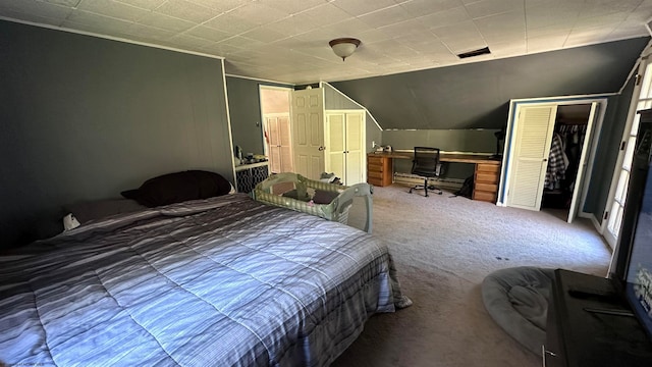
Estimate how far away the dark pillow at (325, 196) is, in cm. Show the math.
Opposite edges: (314, 191), (339, 194)
Real span ~ 27.2 cm
Span in the image = sqrt((339 - 314)**2 + (194 - 191)**2) = 25 px
Focal length ~ 260 px
Depth = focal length * real span / span in the image = 260 * 27.2 / 25 = 282.9 cm
